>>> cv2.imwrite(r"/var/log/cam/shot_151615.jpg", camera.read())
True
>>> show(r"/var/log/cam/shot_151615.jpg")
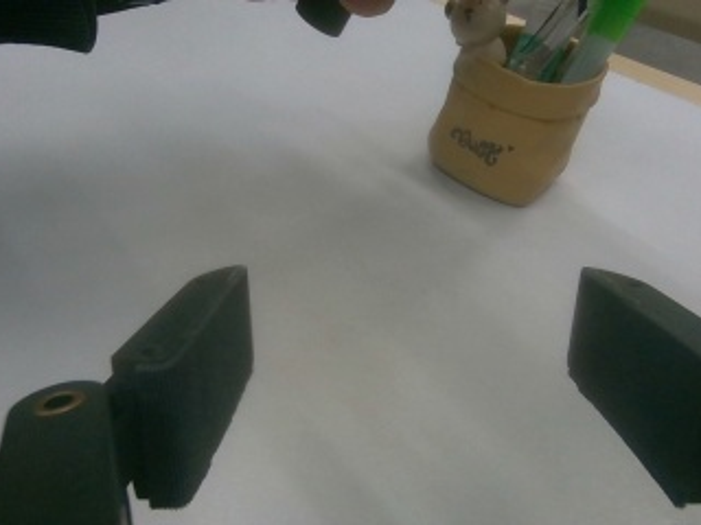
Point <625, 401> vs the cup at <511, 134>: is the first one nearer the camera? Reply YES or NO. YES
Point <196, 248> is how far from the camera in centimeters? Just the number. 25.0
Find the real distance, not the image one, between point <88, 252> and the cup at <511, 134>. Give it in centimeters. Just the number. 22.6
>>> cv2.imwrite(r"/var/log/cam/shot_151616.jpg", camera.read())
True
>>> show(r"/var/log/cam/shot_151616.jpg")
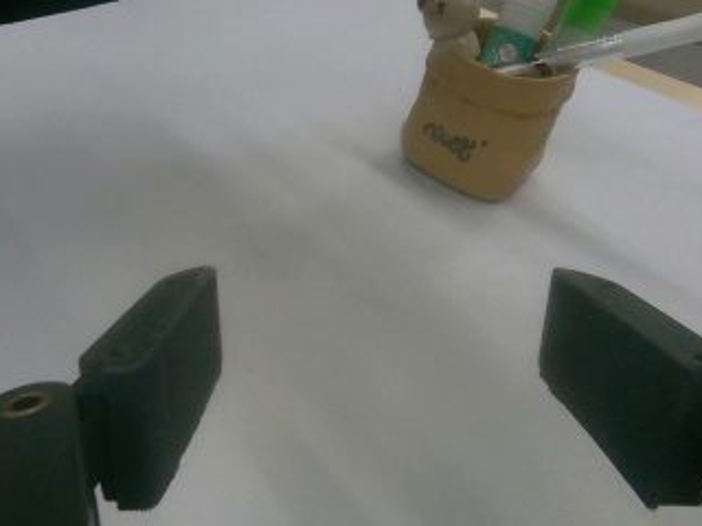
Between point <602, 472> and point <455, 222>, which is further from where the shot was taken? point <455, 222>
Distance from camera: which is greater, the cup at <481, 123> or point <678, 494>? cup at <481, 123>
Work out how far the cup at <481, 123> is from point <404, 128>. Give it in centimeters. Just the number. 5.7
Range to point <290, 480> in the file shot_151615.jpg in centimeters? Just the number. 17.2
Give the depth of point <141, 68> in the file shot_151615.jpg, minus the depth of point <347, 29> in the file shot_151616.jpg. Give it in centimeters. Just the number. -6.0
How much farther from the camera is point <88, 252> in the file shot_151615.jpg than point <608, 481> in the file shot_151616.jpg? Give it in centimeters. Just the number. 6.8
